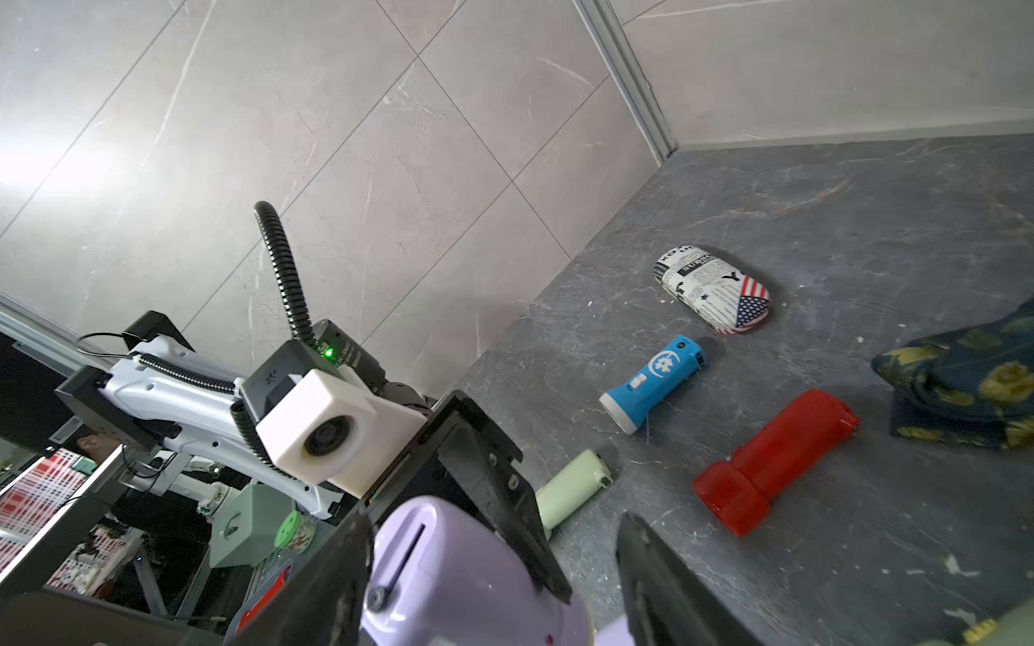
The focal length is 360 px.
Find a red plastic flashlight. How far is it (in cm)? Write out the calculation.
Location: (738, 485)
Opposite edges: (715, 513), (836, 398)
Span in pixels = sqrt((836 - 715)^2 + (513 - 398)^2) = 167 px
Actual span: about 11.8 cm
Distance from the camera = focal length * actual span / span in pixels = 360 * 11.8 / 167 = 25.4 cm
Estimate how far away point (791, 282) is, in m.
0.374
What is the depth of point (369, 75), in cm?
59.2
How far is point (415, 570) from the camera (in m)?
0.105
